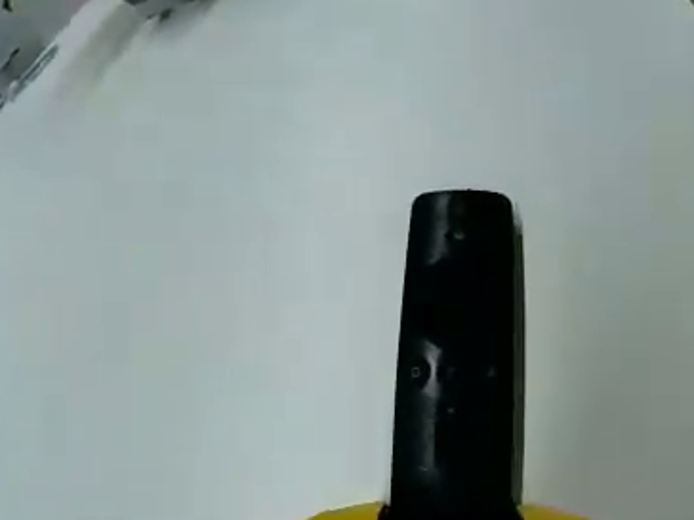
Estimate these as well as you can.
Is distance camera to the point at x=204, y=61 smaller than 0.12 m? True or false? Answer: False.
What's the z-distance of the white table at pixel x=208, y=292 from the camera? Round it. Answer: Approx. 0.19 m.
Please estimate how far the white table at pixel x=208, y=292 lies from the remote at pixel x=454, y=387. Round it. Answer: Approx. 0.13 m.
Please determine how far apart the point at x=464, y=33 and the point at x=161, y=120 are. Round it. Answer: Approx. 0.21 m.
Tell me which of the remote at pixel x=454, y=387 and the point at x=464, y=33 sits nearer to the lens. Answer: The remote at pixel x=454, y=387.
